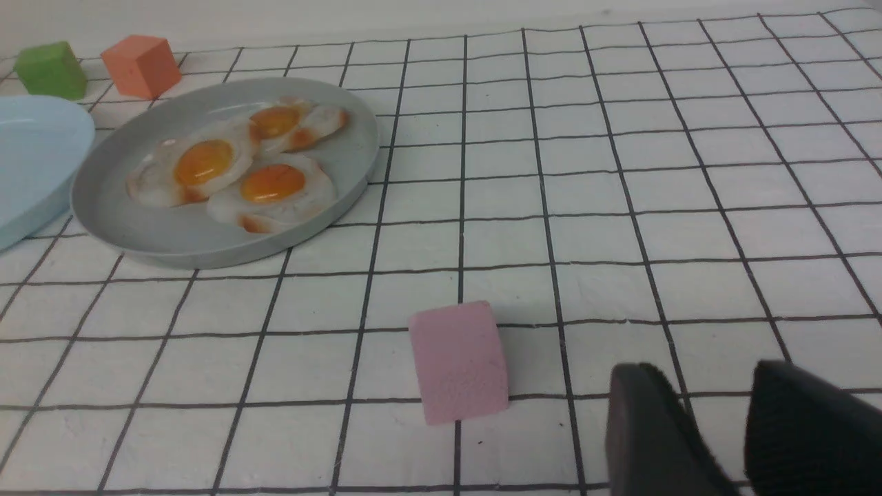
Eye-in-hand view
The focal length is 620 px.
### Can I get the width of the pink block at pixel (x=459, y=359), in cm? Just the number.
3.4

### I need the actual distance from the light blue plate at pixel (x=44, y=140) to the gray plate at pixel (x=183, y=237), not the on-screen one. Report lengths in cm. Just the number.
17.8

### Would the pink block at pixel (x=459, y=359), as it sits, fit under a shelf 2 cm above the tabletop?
No

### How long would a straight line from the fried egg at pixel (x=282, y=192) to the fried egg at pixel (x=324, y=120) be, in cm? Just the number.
7.3

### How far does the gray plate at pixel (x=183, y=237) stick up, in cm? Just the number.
1.7

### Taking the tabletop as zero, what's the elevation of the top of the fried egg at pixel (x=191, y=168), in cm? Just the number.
1.7

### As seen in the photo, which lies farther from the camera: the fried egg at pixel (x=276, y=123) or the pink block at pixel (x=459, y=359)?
fried egg

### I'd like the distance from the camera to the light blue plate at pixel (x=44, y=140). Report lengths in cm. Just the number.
44.5

